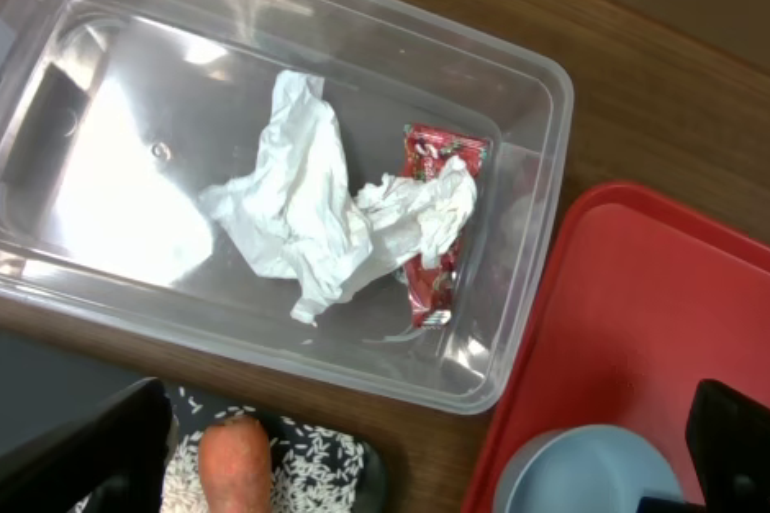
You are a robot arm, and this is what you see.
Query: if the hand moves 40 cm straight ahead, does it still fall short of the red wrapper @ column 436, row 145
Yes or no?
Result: No.
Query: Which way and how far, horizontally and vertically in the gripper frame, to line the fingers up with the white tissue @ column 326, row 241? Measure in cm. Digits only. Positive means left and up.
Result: [6.1, -7.1]
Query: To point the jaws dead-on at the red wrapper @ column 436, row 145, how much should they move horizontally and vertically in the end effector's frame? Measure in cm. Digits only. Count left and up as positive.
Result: [-0.1, -3.7]
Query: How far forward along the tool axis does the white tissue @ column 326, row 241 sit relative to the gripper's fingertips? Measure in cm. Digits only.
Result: 19.4
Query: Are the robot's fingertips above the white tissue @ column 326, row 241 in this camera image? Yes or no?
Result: No.
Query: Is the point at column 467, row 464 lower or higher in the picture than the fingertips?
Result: Lower.
